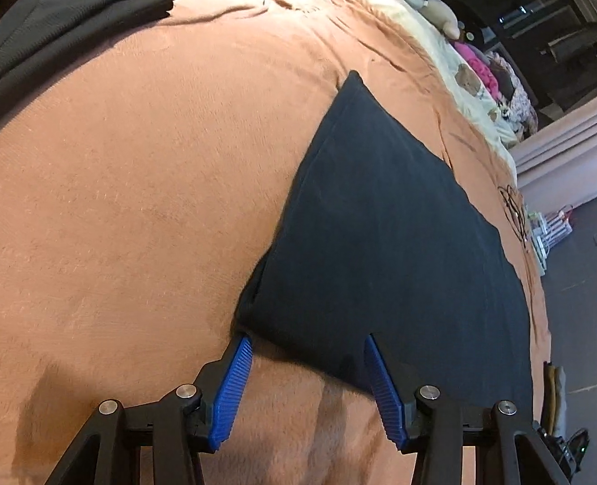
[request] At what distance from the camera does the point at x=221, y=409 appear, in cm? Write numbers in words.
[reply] Seven centimetres
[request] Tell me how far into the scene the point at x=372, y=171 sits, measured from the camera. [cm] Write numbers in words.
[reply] Twenty-four centimetres
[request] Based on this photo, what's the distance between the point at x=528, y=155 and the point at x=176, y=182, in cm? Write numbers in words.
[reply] One hundred ninety-one centimetres
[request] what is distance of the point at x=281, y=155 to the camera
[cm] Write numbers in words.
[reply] Eighteen centimetres
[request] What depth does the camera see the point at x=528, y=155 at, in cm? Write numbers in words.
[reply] One hundred twenty-two centimetres
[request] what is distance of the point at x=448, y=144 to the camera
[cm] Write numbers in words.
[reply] Fifty-two centimetres
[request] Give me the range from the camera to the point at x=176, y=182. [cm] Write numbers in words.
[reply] Thirteen centimetres
